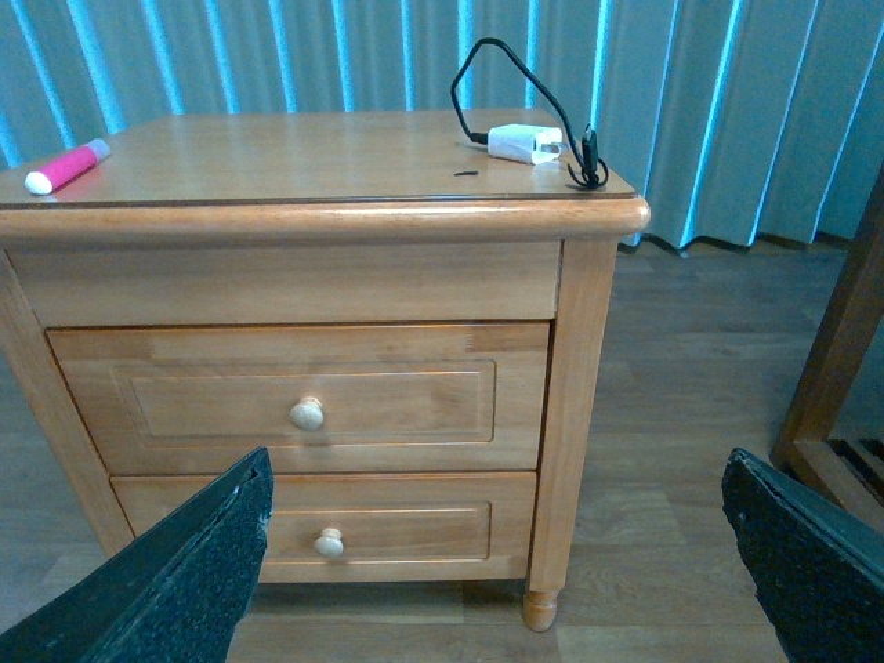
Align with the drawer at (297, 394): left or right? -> Left.
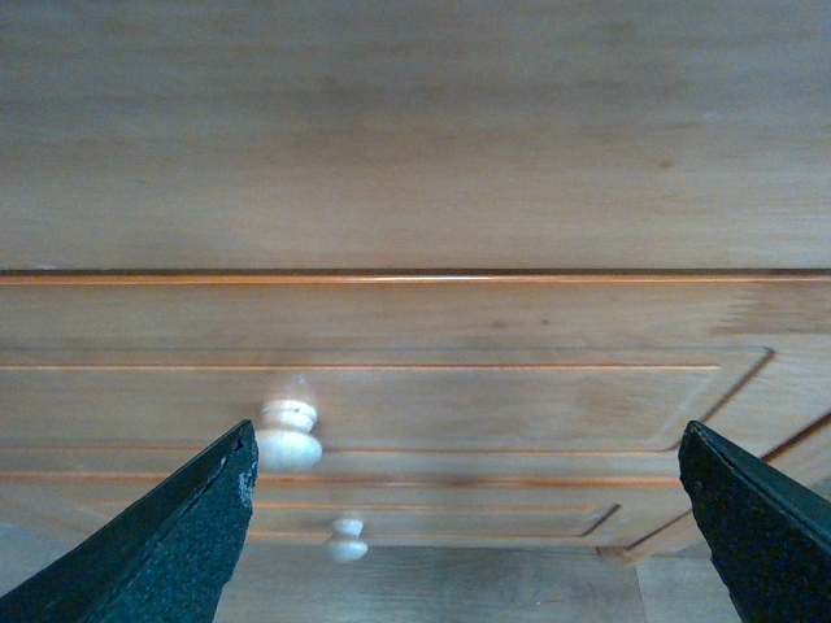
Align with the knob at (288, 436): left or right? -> Left.
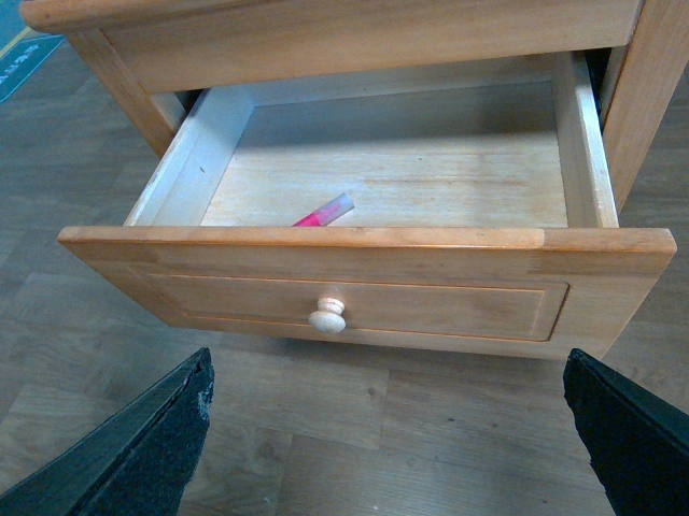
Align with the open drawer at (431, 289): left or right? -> Right.
